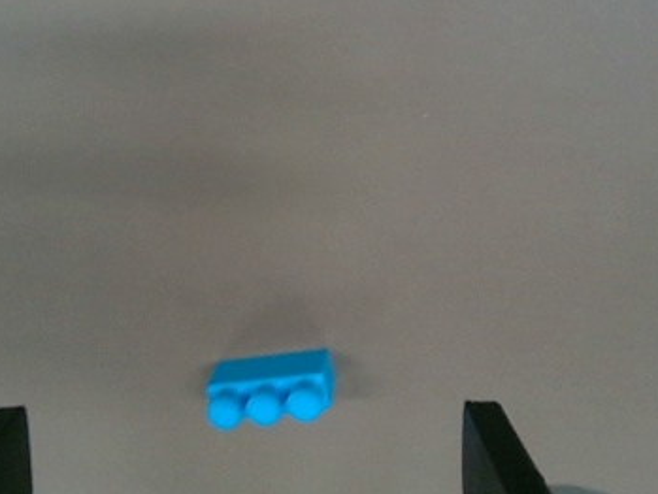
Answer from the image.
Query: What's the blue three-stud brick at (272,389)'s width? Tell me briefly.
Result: Edge to edge, the blue three-stud brick at (272,389) spans 5.5 centimeters.
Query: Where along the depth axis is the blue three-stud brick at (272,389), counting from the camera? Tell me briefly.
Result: Measured from the camera, the blue three-stud brick at (272,389) is 55.8 centimeters away.
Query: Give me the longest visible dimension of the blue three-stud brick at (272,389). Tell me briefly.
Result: Judging from the image, the blue three-stud brick at (272,389) is about 9.9 centimeters long.
